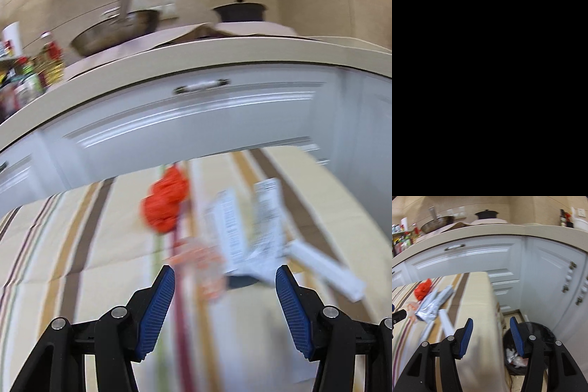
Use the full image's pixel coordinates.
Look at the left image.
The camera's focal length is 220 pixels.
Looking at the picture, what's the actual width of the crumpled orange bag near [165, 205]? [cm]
4.3 centimeters
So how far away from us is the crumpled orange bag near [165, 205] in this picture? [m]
0.246 meters
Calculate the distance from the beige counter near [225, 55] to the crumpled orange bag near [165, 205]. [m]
0.349 meters
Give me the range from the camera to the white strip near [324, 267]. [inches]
7.4 inches
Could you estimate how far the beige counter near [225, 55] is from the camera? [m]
0.364 meters
